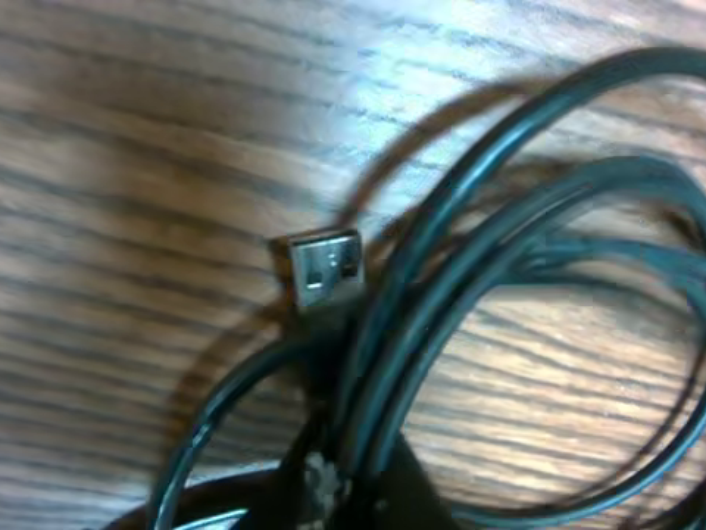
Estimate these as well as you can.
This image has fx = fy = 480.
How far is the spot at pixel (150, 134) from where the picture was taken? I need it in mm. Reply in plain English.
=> The scene depth at the spot at pixel (150, 134) is 80 millimetres.
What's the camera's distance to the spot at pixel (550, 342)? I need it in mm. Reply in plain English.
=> The image puts the spot at pixel (550, 342) at a depth of 104 millimetres.
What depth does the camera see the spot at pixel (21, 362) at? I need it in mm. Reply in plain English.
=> The spot at pixel (21, 362) lies at roughly 83 millimetres from the camera.
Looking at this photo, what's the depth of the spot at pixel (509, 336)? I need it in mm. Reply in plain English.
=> From the viewpoint of this photo, the spot at pixel (509, 336) is 102 millimetres away.
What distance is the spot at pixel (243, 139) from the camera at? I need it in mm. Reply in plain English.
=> Looking through the camera, the spot at pixel (243, 139) is about 83 millimetres away.
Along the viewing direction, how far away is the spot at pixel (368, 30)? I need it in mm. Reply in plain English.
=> The spot at pixel (368, 30) lies at roughly 83 millimetres from the camera.
